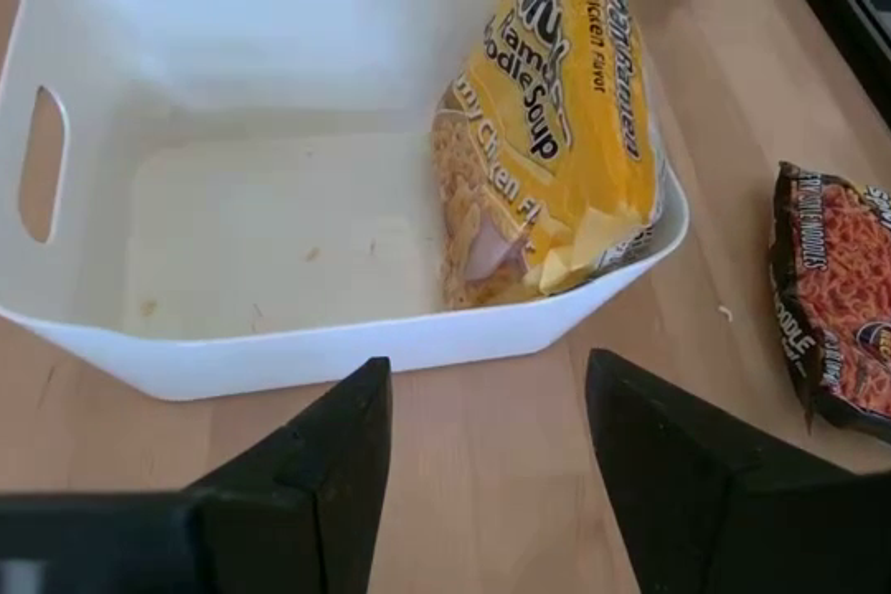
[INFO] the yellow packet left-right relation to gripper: Right
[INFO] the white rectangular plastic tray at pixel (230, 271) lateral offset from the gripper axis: Left: 9 centimetres
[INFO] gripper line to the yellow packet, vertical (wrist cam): Up: 4 centimetres
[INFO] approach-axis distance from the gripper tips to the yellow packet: 5 centimetres
